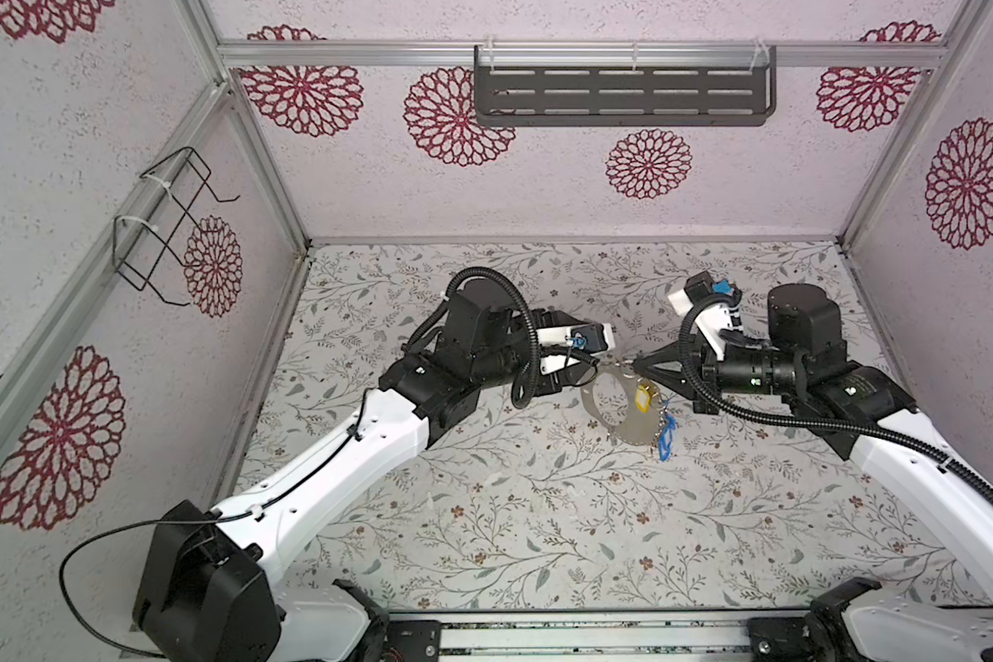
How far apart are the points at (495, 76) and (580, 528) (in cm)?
72.8
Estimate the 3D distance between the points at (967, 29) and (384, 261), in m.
1.10
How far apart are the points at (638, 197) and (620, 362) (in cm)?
59.2
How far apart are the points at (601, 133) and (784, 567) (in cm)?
78.2
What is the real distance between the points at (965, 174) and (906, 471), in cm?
68.6
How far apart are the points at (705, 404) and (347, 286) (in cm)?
80.6
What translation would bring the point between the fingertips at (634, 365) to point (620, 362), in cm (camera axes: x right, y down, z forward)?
-1.6, -0.3, 1.1
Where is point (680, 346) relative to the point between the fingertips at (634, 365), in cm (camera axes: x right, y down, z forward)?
4.7, -2.6, -3.7
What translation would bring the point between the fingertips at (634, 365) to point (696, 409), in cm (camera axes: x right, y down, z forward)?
6.0, 4.1, -5.9
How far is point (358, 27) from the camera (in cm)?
92.8
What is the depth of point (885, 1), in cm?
90.3
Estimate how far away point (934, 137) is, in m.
1.02
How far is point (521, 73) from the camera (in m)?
0.95
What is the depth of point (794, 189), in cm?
119.0
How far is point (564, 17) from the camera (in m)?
0.92
